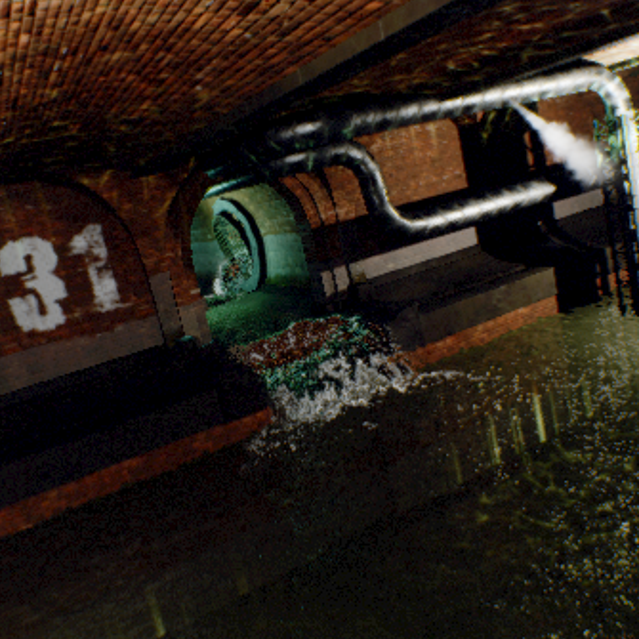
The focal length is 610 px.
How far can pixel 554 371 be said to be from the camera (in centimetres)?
1640

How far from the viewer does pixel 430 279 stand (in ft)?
53.7

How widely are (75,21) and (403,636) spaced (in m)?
11.7

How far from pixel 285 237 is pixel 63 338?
7.64 meters

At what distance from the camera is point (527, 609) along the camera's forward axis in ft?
40.2

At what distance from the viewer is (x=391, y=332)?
13.7 metres

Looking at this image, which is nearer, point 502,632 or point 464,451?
point 502,632

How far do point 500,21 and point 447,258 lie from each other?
10.1m

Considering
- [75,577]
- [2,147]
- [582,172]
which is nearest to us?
[2,147]

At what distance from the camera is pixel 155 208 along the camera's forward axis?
41.3 ft

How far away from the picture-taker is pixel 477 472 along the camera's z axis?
50.5 feet

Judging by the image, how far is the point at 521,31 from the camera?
7925mm

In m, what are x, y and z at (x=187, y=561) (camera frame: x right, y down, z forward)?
(-2.60, 4.64, 11.86)

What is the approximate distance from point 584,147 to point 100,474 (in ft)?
55.9

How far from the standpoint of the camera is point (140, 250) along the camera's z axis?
12.8 m

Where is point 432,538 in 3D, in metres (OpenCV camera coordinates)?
(2.38, 4.76, 13.96)

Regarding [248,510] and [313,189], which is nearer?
[248,510]

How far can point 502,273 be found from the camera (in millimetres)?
16333

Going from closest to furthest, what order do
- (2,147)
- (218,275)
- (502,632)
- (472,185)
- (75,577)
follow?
(2,147) < (75,577) < (502,632) < (472,185) < (218,275)

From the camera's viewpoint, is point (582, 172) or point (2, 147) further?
point (582, 172)

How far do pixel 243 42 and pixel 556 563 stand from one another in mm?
12212

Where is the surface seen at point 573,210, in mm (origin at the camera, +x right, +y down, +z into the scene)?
(7728, -3433, 19553)

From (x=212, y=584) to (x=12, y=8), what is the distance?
1131cm
